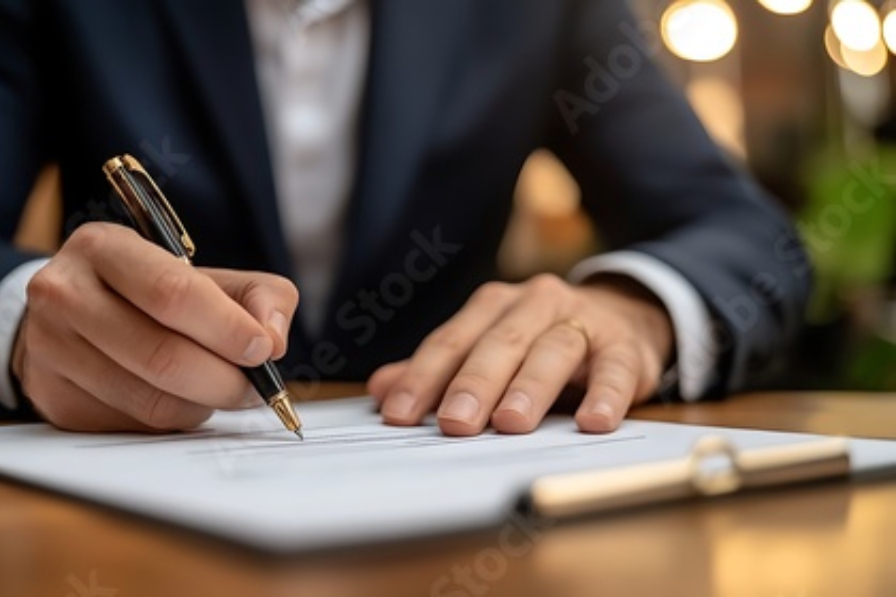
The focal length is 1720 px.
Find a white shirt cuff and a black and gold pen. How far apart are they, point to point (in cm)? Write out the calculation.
White shirt cuff: at (3, 333), depth ≈ 75.6 cm
Black and gold pen: at (184, 248), depth ≈ 66.9 cm
Offset in the image plane ≈ 9.5 cm
Depth offset = 75.6 - 66.9 = 8.7 cm
Total distance = sqrt(offset in the image plane^2 + depth offset^2) = sqrt(9.5^2 + 8.7^2) = 12.9 cm
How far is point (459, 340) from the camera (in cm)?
73.6
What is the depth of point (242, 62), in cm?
99.2
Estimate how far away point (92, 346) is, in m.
0.67
